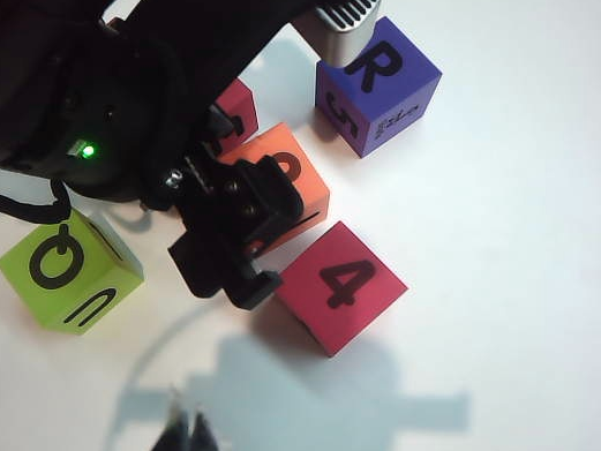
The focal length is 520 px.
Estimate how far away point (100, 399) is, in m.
0.32
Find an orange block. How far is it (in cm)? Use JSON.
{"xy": [279, 143], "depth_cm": 29.6}
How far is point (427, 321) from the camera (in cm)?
30.9
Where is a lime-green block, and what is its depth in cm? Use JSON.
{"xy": [72, 275], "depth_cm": 28.9}
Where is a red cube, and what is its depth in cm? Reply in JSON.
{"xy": [338, 286], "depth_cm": 27.1}
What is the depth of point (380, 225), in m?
0.33
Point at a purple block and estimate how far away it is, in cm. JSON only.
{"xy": [372, 97], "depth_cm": 29.8}
